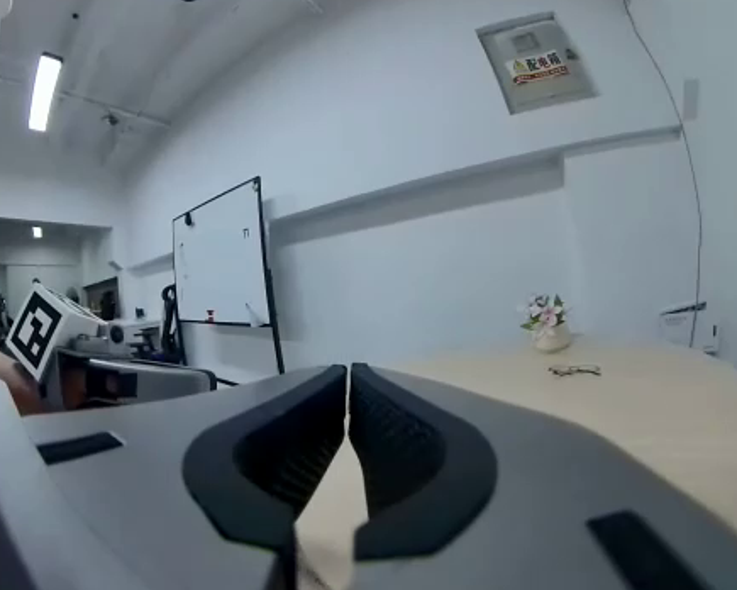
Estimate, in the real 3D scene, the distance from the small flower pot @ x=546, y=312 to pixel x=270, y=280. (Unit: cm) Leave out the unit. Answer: 138
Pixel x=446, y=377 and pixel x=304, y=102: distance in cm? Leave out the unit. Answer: 178
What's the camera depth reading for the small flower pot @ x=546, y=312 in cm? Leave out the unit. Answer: 71
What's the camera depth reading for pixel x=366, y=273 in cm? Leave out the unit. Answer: 154
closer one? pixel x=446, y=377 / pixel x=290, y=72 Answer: pixel x=446, y=377
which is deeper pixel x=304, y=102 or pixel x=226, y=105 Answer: pixel x=226, y=105
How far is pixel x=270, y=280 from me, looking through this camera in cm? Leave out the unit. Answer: 149
